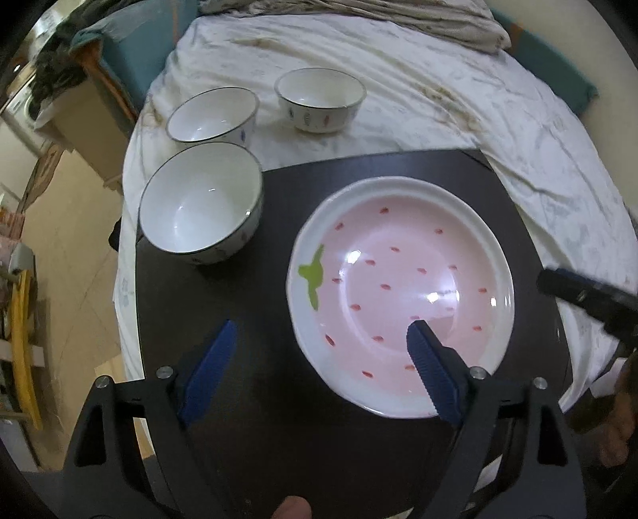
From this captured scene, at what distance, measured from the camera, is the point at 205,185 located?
213 mm

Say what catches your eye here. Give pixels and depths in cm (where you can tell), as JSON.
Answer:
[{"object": "crumpled beige blanket", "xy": [359, 10]}, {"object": "dark table", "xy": [239, 439], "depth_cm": 15.9}, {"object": "white bowl", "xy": [201, 199], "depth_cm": 21.5}, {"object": "pink plate", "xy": [398, 295], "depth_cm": 19.6}]

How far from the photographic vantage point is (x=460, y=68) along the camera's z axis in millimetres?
393

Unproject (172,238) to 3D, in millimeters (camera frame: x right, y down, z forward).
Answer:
(-134, -16, 192)

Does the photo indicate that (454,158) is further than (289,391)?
Yes

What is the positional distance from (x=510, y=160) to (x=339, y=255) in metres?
0.34

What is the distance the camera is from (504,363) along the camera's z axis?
0.617 feet

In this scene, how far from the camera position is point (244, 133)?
9.13 inches

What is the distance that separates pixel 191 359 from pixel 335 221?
14.8cm

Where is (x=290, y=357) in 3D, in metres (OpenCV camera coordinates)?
(-0.025, 0.083, 0.189)

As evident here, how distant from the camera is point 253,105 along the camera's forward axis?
23.9cm

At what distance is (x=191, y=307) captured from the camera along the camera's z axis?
0.20 m

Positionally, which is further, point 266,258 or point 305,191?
point 305,191

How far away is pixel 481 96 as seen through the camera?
0.35m

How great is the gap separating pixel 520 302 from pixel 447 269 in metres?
0.12

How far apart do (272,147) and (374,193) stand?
14.4 cm

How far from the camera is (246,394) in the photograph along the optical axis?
0.17m

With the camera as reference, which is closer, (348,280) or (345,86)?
(348,280)
